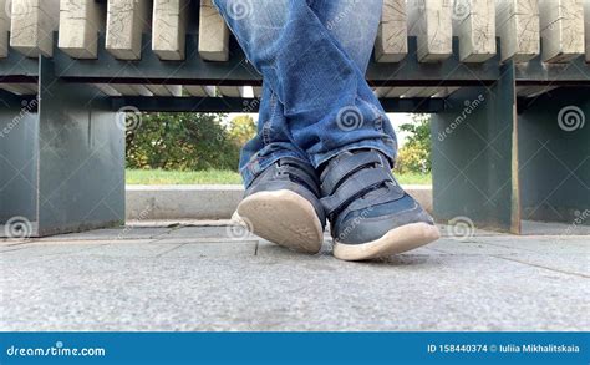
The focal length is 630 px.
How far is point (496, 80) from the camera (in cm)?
107.8
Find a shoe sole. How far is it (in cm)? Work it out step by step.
Position in the image: (388, 243)
Endpoints: (334, 255), (437, 231)
Apparent span = √((437 - 334)² + (255 - 231)²) = 106 px
True span ≈ 12.3 cm
Distance from the camera = focal length · true span / apparent span = 630 · 12.3 / 106 = 73.1 cm
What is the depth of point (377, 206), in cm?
74.2
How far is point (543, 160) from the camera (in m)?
1.26
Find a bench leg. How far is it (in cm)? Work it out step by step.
Position in the image: (478, 157)
Endpoints: (476, 226), (502, 66)
Apparent span = √((502 - 476)² + (226 - 66)²) = 162 px
True span ≈ 29.7 cm
Distance from the camera = focal length · true span / apparent span = 630 · 29.7 / 162 = 115.5 cm
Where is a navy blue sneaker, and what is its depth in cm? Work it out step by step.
Position in the image: (371, 208)
Endpoints: (329, 162), (408, 249)
Apparent span = √((408 - 329)² + (249 - 162)²) = 118 px
True span ≈ 14.1 cm
Distance from the camera = focal length · true span / apparent span = 630 · 14.1 / 118 = 75.3 cm
